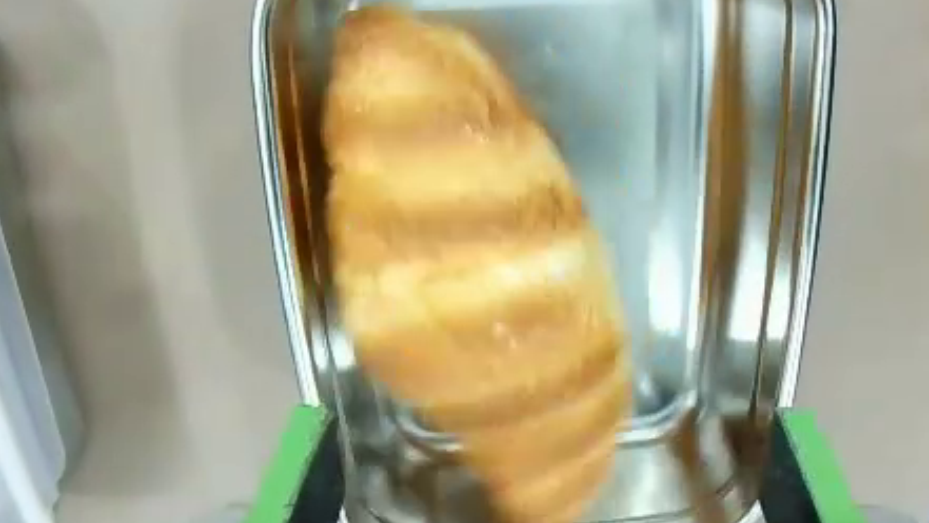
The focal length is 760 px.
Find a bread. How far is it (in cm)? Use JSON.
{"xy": [475, 292], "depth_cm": 16.0}
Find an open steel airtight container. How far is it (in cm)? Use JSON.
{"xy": [801, 112], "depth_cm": 17.4}
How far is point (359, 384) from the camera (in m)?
0.21
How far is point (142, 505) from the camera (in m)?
0.26
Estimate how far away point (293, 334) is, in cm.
17.3
